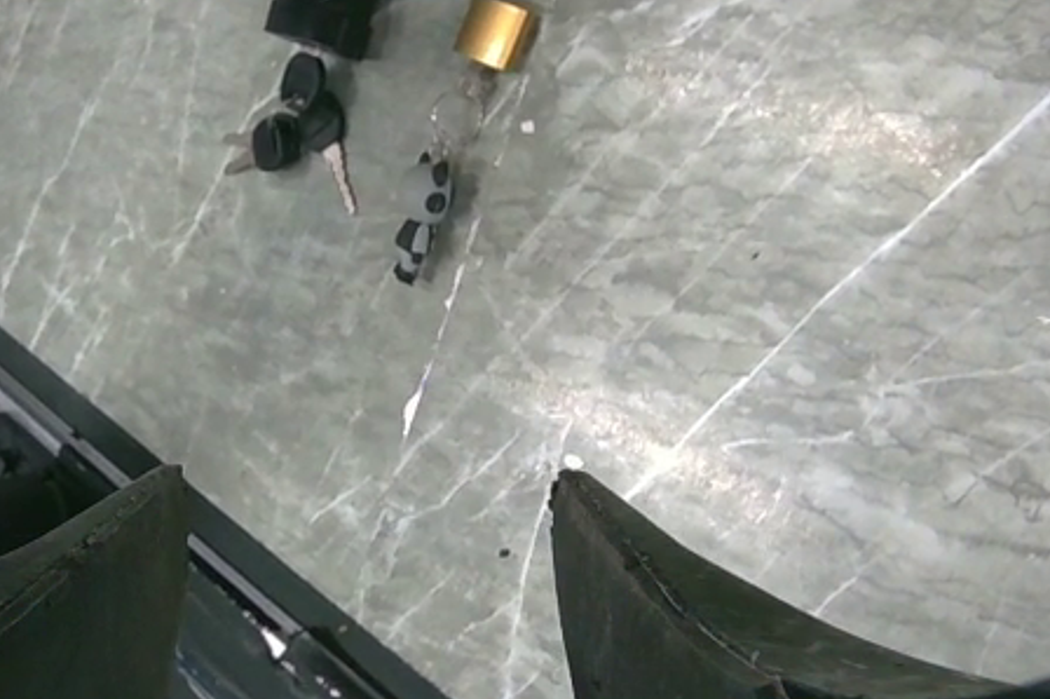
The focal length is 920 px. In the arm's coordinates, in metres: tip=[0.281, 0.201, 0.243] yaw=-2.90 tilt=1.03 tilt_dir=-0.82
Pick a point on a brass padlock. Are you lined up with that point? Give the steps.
Brass padlock: pixel (495, 36)
Where the gripper would land, going straight down: (810, 409)
Error right in the picture ≈ -0.122 m
Error up in the picture ≈ 0.153 m
Picture right, in the arm's axes = (cos(yaw), sin(yaw)) = (cos(-2.90), sin(-2.90)) = (-0.971, -0.239)
Picture up, in the arm's axes = (-sin(yaw), cos(yaw)) = (0.239, -0.971)
Move = error right × picture right + error up × picture up = -0.122 × (-0.971, -0.239) + 0.153 × (0.239, -0.971) = (0.155, -0.119) m
Target = tip + move = (0.281, 0.201) + (0.155, -0.119) = (0.436, 0.082) m
Length of the move = √(0.155² + (-0.119)²) = 0.195 m
Lined up (within 0.02 m)? 0.195 ≥ 0.02, so no
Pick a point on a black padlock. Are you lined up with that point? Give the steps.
Black padlock: pixel (329, 15)
Where the gripper would land, going straight down: (810, 409)
Error right in the picture ≈ -0.204 m
Error up in the picture ≈ 0.176 m
Picture right, in the arm's axes = (cos(yaw), sin(yaw)) = (cos(-2.90), sin(-2.90)) = (-0.971, -0.239)
Picture up, in the arm's axes = (-sin(yaw), cos(yaw)) = (0.239, -0.971)
Move = error right × picture right + error up × picture up = -0.204 × (-0.971, -0.239) + 0.176 × (0.239, -0.971) = (0.240, -0.122) m
Target = tip + move = (0.281, 0.201) + (0.240, -0.122) = (0.521, 0.079) m
Length of the move = √(0.240² + (-0.122)²) = 0.269 m
Lined up (within 0.02 m)? 0.269 ≥ 0.02, so no
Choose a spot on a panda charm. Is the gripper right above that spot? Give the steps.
Panda charm: pixel (427, 184)
Where the gripper would land, going straight down: (810, 409)
Error right in the picture ≈ -0.152 m
Error up in the picture ≈ 0.093 m
Picture right, in the arm's axes = (cos(yaw), sin(yaw)) = (cos(-2.90), sin(-2.90)) = (-0.971, -0.239)
Picture up, in the arm's axes = (-sin(yaw), cos(yaw)) = (0.239, -0.971)
Move = error right × picture right + error up × picture up = -0.152 × (-0.971, -0.239) + 0.093 × (0.239, -0.971) = (0.170, -0.054) m
Target = tip + move = (0.281, 0.201) + (0.170, -0.054) = (0.451, 0.147) m
Length of the move = √(0.170² + (-0.054)²) = 0.178 m
Lined up (within 0.02 m)? 0.178 ≥ 0.02, so no
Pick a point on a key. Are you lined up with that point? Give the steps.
Key: pixel (324, 125)
Where the gripper would land, going straight down: (810, 409)
Error right in the picture ≈ -0.226 m
Error up in the picture ≈ 0.132 m
Picture right, in the arm's axes = (cos(yaw), sin(yaw)) = (cos(-2.90), sin(-2.90)) = (-0.971, -0.239)
Picture up, in the arm's axes = (-sin(yaw), cos(yaw)) = (0.239, -0.971)
Move = error right × picture right + error up × picture up = -0.226 × (-0.971, -0.239) + 0.132 × (0.239, -0.971) = (0.251, -0.074) m
Target = tip + move = (0.281, 0.201) + (0.251, -0.074) = (0.532, 0.127) m
Length of the move = √(0.251² + (-0.074)²) = 0.262 m
Lined up (within 0.02 m)? 0.262 ≥ 0.02, so no
